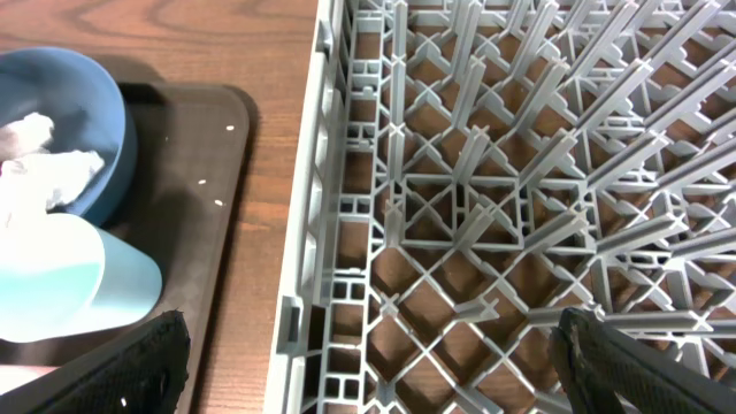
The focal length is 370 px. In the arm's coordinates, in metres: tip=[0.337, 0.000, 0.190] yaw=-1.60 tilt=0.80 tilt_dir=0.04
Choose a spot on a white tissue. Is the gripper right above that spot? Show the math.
White tissue: pixel (27, 132)
Spot straight below the gripper: (382, 346)
Gap right in the image ≈ -0.302 m
Gap up in the image ≈ 0.166 m
Image right, in the arm's axes = (cos(yaw), sin(yaw)) = (cos(-1.60), sin(-1.60)) = (-0.029, -1.000)
Image up, in the arm's axes = (-sin(yaw), cos(yaw)) = (1.000, -0.029)
Move = gap right × image right + gap up × image up = -0.302 × (-0.029, -1.000) + 0.166 × (1.000, -0.029) = (0.175, 0.297) m
New position = tip + move = (0.337, 0.000) + (0.175, 0.297) = (0.512, 0.297) m
Length of the move = √(0.175² + 0.297²) = 0.345 m
Lined up (within 0.02 m)? 0.345 ≥ 0.02, so no
